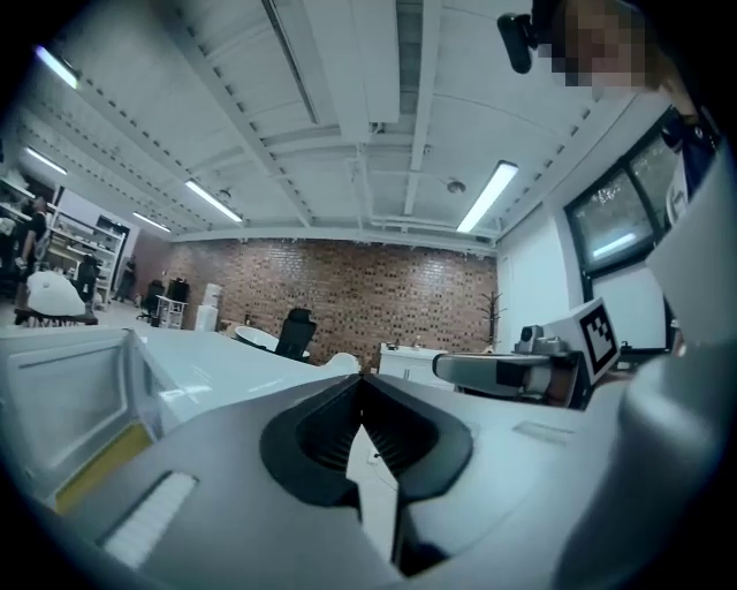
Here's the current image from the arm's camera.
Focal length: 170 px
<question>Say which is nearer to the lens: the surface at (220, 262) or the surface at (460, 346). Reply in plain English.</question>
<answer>The surface at (460, 346), by the look of it.</answer>
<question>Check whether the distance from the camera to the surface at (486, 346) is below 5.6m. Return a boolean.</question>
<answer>true</answer>
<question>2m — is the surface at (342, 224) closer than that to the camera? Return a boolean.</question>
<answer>false</answer>
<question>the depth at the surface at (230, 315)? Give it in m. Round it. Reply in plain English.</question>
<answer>Maybe 2.9m.</answer>
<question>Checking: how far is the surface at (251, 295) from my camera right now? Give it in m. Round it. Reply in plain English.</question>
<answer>Somewhere near 2.9m.</answer>
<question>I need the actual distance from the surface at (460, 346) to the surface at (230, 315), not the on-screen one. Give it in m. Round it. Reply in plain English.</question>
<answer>It's about 4.1m.</answer>
